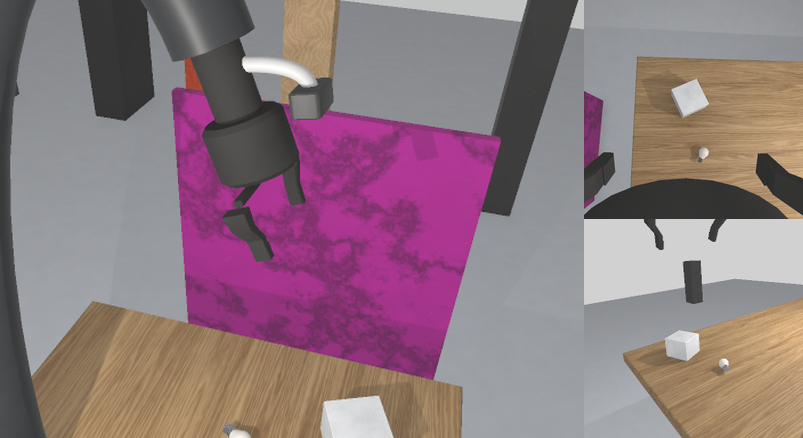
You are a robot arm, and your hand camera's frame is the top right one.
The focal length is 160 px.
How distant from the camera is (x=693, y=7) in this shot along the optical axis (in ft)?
3.81

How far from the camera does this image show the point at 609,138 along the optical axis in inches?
36.97

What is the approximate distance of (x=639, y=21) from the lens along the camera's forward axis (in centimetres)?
108.5

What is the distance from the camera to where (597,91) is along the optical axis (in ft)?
3.19

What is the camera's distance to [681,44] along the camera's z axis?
3.602ft

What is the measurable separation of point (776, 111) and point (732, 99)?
0.425 ft

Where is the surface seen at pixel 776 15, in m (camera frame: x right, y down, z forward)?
(0.667, -0.759, 1.242)

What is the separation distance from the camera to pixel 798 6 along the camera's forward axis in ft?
4.21

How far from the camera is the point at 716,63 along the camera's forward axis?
44.3cm

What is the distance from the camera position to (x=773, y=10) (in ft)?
4.09

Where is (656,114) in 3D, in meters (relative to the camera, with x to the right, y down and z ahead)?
(-0.096, 0.012, 0.398)

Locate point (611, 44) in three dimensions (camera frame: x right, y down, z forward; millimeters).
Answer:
(-561, -447, 1033)

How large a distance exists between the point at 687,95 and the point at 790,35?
4.214ft

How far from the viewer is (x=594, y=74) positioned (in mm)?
987
